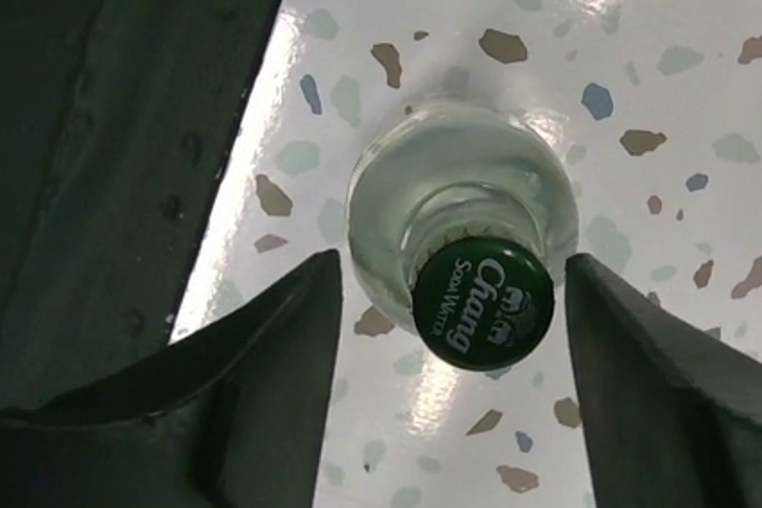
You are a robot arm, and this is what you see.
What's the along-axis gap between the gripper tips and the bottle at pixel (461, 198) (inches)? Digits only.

0.5

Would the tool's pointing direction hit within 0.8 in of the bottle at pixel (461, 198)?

yes

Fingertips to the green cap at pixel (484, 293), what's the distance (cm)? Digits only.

2.1

